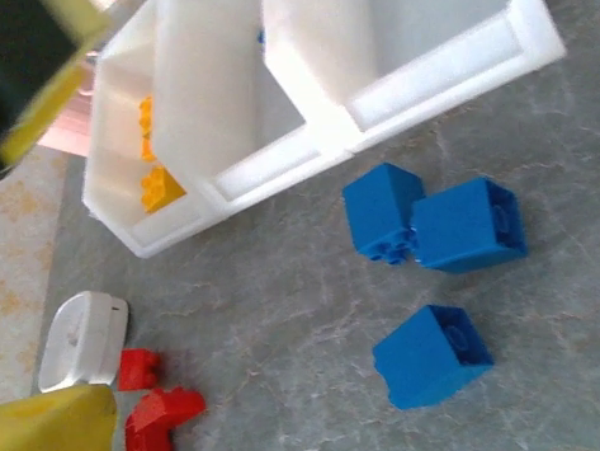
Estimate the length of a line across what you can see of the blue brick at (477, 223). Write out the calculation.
Physical size ≈ 4.9 cm
Opposite edges: (416, 239), (518, 213)
Size in pixels = √((518 − 416)² + (239 − 213)²) = 105 px
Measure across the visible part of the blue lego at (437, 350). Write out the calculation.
Physical size ≈ 4.8 cm
Opposite edges: (388, 384), (473, 327)
Size in pixels = √((473 − 388)² + (384 − 327)²) = 102 px
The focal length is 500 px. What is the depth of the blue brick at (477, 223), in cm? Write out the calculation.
Distance from the camera = focal length × physical size / size in pixels = 500 × 4.9 / 105 = 23.3 cm
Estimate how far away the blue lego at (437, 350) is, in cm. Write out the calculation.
Distance from the camera = focal length × physical size / size in pixels = 500 × 4.8 / 102 = 23.5 cm
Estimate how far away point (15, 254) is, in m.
0.69
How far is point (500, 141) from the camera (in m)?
0.25
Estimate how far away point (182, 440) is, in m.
0.38
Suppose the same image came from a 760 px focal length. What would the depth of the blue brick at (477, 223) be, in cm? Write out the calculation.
Distance from the camera = focal length × physical size / size in pixels = 760 × 4.9 / 105 = 35.5 cm
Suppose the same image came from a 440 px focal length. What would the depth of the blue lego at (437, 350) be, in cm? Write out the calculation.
Distance from the camera = focal length × physical size / size in pixels = 440 × 4.8 / 102 = 20.7 cm
